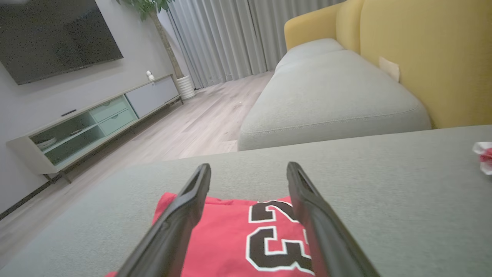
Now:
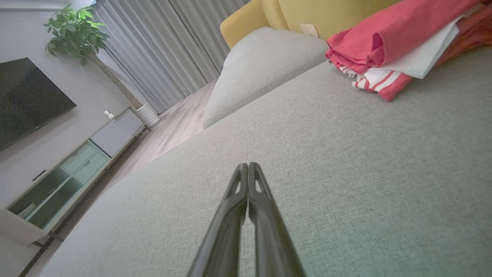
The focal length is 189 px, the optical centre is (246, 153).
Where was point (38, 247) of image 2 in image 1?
[46, 180]
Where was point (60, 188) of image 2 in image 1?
[83, 132]
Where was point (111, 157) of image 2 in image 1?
[139, 118]
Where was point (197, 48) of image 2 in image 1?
[254, 37]
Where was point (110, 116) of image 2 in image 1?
[151, 77]
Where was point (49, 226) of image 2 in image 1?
[61, 164]
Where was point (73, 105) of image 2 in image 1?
[121, 56]
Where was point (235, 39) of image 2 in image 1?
[296, 41]
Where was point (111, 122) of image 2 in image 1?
[150, 84]
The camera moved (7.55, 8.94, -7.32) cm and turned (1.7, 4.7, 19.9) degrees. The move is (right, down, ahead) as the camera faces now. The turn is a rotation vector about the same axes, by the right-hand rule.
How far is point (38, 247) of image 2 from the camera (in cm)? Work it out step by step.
Match in image 1: (46, 180)
Lens distortion: too large to triangulate
Estimated depth ~ 157.5 cm
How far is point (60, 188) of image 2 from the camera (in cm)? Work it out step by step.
Match in image 1: (83, 132)
Lens distortion: too large to triangulate
Estimated depth ~ 173.8 cm
